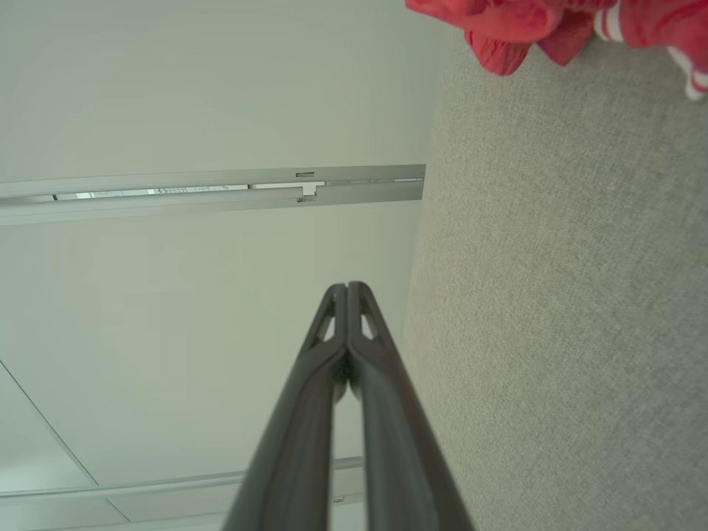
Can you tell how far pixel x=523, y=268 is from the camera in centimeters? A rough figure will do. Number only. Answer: 21
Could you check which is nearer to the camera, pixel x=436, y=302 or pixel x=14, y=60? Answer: pixel x=436, y=302
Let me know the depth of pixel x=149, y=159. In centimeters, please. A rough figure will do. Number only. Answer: 53
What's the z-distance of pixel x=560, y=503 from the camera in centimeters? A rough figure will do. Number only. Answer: 19
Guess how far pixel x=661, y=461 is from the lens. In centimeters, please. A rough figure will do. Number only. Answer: 14
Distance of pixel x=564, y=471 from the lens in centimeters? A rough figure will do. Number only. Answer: 19
